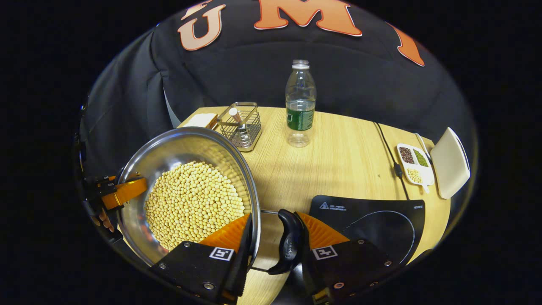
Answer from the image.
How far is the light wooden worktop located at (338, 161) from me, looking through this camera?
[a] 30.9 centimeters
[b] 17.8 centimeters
a
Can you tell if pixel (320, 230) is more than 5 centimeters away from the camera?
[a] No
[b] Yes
b
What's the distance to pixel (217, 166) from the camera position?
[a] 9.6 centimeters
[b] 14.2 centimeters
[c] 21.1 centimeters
c
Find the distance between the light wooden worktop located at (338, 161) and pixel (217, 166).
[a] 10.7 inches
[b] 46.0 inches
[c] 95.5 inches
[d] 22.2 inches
a
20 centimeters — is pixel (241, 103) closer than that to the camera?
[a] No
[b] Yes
a
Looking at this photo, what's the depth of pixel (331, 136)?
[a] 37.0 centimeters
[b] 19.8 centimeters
a
